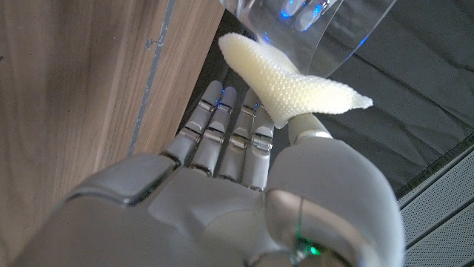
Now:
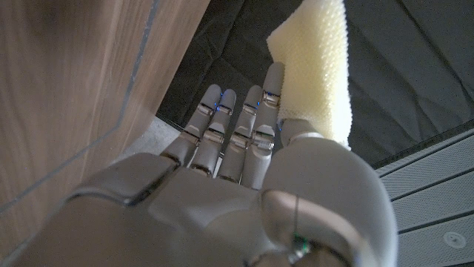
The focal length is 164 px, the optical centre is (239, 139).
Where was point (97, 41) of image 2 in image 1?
[87, 145]
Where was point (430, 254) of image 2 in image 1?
out of view
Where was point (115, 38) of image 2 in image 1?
[105, 138]
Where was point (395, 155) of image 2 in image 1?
[407, 184]
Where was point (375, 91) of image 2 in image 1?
[362, 127]
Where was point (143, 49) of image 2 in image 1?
[135, 137]
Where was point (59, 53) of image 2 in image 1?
[48, 167]
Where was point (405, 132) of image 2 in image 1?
[407, 159]
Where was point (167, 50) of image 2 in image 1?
[160, 130]
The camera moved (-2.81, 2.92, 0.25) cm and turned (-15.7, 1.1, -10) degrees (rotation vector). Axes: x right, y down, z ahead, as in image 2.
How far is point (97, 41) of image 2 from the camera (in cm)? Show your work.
Match in image 1: (87, 145)
Lens distortion: small, but non-square pixels can throw off triangulation
Depth ~ 23.3 cm
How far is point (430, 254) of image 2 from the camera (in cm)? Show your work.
Match in image 1: out of view, so can't triangulate
Depth ~ 85.1 cm
